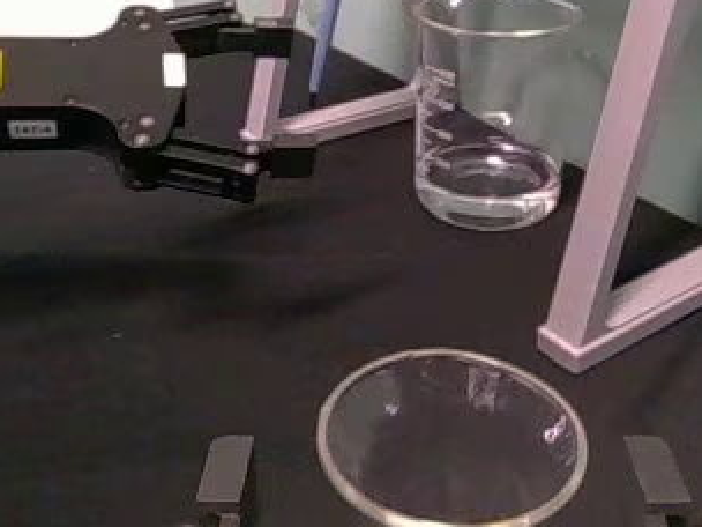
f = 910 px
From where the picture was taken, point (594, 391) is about thirty-nine centimetres away.
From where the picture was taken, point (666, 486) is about fifteen centimetres away.
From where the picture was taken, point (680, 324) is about forty-three centimetres away.
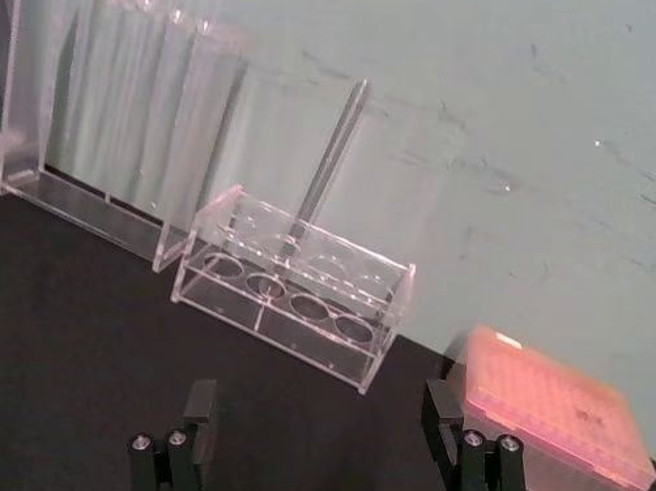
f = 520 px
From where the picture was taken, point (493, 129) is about thirty-seven centimetres away.
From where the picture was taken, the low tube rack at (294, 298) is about forty-two centimetres away.
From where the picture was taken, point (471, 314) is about forty-two centimetres away.
